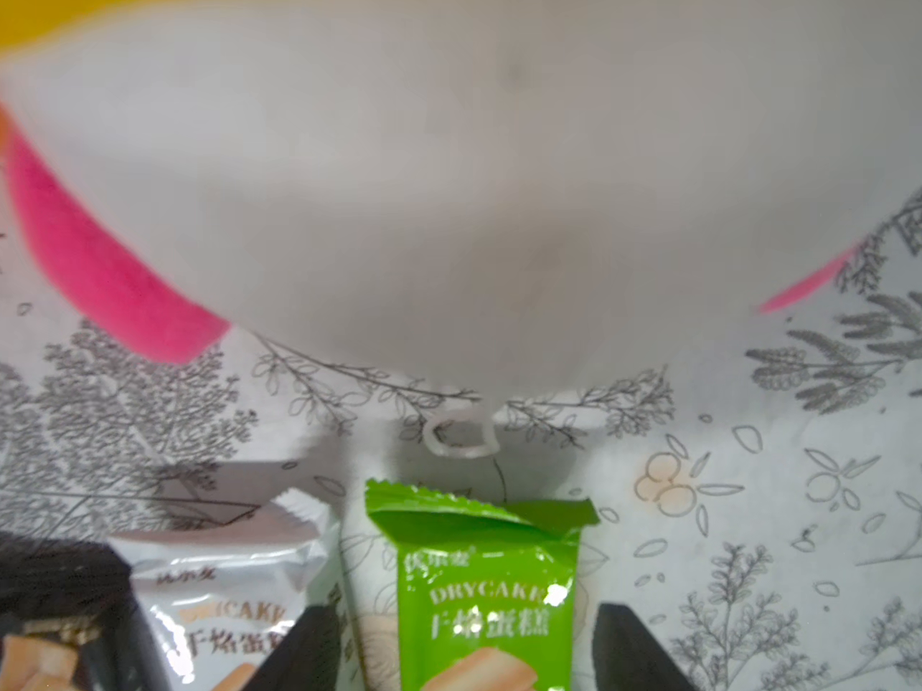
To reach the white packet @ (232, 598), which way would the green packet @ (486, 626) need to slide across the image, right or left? left
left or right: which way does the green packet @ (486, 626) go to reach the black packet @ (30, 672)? left
